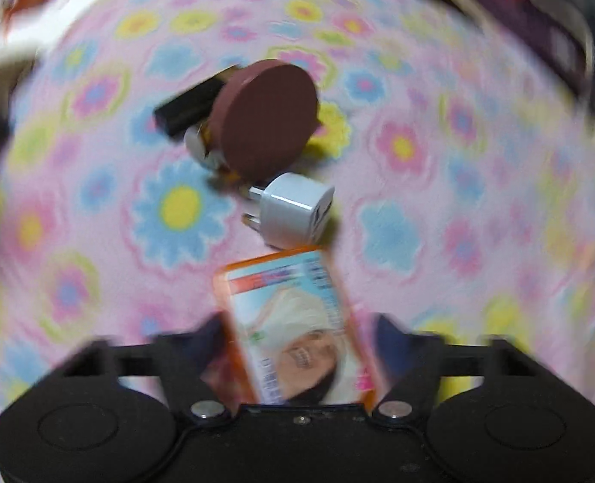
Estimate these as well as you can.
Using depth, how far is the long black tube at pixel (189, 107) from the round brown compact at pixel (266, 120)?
around 7.0 cm

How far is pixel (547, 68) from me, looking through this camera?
around 44.6 cm

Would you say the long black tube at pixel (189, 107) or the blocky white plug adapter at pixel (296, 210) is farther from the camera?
the long black tube

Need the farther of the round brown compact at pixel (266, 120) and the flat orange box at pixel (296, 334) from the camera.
the round brown compact

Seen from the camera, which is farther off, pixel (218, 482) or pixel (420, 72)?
pixel (420, 72)

